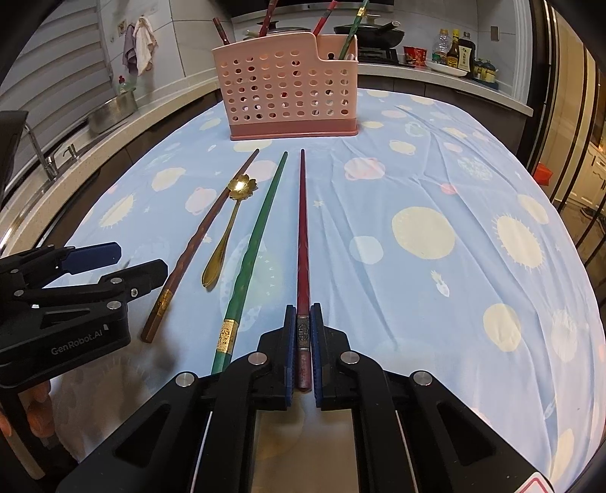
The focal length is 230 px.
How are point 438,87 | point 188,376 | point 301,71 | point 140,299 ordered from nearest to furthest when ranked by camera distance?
point 188,376, point 140,299, point 301,71, point 438,87

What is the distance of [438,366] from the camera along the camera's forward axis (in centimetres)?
10.0

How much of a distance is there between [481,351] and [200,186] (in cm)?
28.3

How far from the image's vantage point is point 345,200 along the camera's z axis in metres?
0.190

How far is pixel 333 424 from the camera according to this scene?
0.089 metres

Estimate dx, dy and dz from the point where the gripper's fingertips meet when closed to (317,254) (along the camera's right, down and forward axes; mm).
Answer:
(8, -37, 27)

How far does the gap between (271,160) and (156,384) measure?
0.779 feet

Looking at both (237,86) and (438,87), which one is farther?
(438,87)

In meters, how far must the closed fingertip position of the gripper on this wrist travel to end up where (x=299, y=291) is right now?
0.017

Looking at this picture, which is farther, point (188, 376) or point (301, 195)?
point (301, 195)

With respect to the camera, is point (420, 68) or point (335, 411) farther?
point (420, 68)

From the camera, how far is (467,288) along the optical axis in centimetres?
12.8

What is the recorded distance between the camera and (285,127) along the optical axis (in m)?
0.285

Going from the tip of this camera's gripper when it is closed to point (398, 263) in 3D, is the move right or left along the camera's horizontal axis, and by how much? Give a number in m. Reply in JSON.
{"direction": "right", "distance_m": 0.061}

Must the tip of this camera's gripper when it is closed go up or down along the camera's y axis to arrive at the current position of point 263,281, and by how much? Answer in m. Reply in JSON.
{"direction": "up", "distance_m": 0.020}

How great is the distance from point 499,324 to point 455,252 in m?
0.063

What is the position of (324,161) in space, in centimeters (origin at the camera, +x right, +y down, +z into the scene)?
(2.1, -9.9, 23.5)

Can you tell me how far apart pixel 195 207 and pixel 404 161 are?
0.737 ft

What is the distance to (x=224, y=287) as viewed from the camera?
14.6 centimetres

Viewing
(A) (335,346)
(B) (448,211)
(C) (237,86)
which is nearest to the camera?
(A) (335,346)

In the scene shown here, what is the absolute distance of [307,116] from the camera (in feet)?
0.884

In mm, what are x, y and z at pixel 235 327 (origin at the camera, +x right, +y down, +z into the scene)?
(-39, 41, 125)

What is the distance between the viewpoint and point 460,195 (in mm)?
188

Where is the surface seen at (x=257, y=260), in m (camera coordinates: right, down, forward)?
(-0.032, 0.004, 0.157)

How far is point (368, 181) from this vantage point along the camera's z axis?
0.207 metres

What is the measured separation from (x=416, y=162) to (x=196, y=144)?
1.054ft

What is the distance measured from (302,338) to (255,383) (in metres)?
0.046
